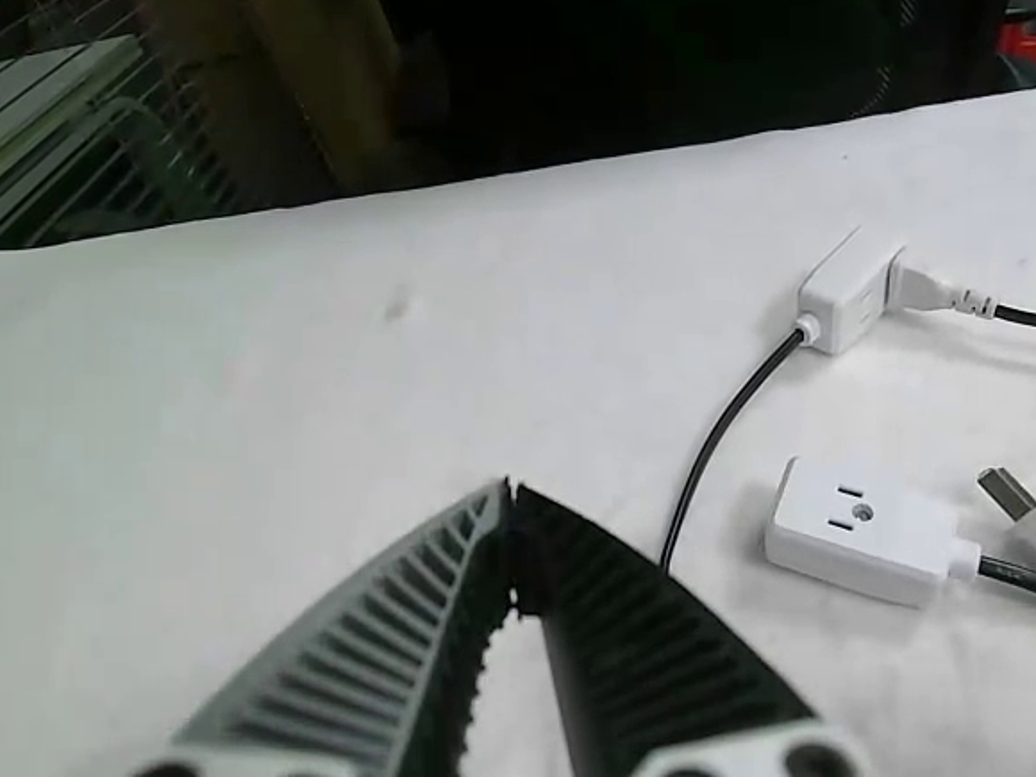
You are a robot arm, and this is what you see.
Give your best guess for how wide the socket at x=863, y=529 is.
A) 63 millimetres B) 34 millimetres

B

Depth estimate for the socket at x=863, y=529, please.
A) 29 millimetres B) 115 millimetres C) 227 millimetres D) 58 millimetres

C

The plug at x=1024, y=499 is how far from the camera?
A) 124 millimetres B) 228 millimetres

B

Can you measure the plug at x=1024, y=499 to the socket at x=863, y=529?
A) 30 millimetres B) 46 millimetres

B

